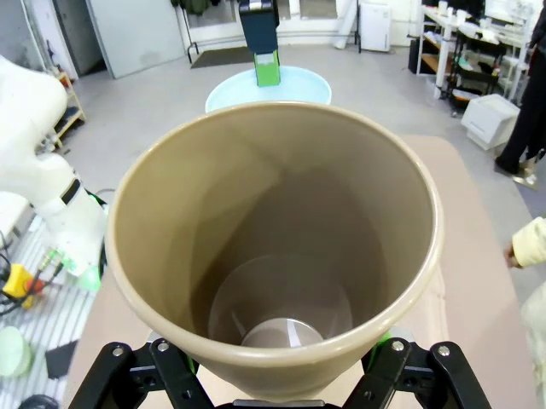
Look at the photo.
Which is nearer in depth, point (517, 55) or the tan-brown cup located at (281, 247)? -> the tan-brown cup located at (281, 247)
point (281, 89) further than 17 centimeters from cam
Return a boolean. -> true
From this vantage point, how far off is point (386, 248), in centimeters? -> about 11.1 centimeters
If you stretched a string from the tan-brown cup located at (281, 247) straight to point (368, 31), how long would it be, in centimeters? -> about 375.1 centimeters
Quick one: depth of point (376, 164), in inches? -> about 4.2 inches
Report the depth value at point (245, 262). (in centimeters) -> about 15.9 centimeters
